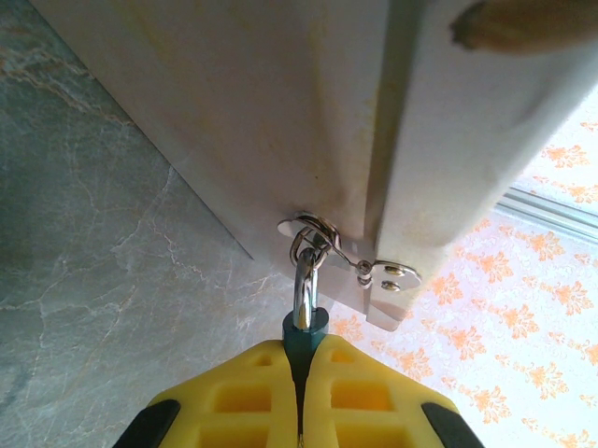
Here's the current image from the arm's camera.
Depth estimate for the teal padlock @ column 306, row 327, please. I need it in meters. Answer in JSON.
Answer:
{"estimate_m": 0.088}
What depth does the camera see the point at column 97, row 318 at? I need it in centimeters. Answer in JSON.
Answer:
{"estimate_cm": 11.5}
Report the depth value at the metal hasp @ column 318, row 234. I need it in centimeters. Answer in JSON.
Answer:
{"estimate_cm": 9.6}
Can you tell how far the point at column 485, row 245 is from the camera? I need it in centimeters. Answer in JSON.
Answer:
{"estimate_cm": 65.5}
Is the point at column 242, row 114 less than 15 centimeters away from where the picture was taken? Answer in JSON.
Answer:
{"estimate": true}
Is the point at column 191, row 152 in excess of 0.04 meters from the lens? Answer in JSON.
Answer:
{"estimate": true}
